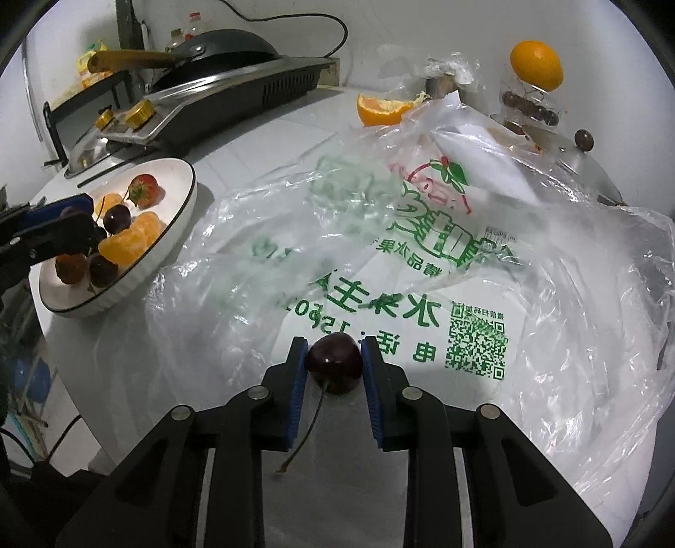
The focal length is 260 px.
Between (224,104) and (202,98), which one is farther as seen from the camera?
(224,104)

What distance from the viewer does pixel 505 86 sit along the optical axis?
273 mm

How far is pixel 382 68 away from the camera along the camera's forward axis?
0.430 metres

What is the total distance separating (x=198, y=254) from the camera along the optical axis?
156mm

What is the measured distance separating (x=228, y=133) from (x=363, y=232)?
10.86 inches

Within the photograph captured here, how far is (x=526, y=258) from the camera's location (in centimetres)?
14.5

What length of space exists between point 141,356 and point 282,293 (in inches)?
3.88

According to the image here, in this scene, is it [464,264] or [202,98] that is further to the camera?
[202,98]

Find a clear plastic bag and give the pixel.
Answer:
(422, 253)

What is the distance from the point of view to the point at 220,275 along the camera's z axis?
0.155m

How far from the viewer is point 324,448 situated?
0.101 m

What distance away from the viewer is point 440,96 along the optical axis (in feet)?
1.151

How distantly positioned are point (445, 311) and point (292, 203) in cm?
12.5

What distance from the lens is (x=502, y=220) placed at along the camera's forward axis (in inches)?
5.72

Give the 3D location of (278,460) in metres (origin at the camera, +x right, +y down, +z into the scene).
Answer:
(-0.026, 0.086, 0.096)

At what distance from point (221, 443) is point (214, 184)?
0.778ft

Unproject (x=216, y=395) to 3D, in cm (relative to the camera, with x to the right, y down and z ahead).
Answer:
(-6.0, 6.1, 11.2)

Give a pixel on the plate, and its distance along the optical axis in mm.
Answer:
(167, 186), 207 mm

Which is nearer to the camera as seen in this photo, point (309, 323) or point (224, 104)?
point (309, 323)
